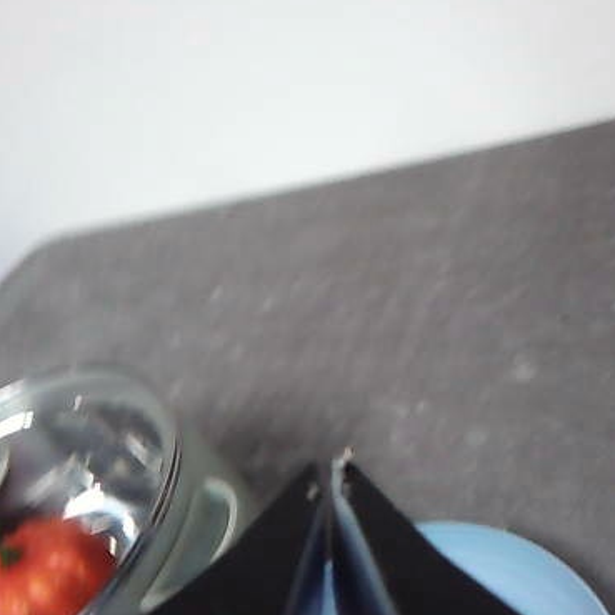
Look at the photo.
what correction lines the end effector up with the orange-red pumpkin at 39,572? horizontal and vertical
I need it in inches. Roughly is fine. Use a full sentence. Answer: To point right at the orange-red pumpkin at 39,572, I need to shift 6 inches to the left and 8 inches down.
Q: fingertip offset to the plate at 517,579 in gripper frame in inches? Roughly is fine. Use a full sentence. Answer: The hand-frame displacement from the fingertips to the plate at 517,579 is 4 inches to the right, 8 inches down and 8 inches forward.
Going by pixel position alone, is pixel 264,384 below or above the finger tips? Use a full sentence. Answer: Pixel 264,384 appears above the finger tips in the picture.
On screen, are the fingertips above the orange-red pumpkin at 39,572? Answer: Yes.
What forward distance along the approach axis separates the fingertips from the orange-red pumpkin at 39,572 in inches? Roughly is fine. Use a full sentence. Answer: The along-axis distance from the fingertips to the orange-red pumpkin at 39,572 works out to 9 inches.
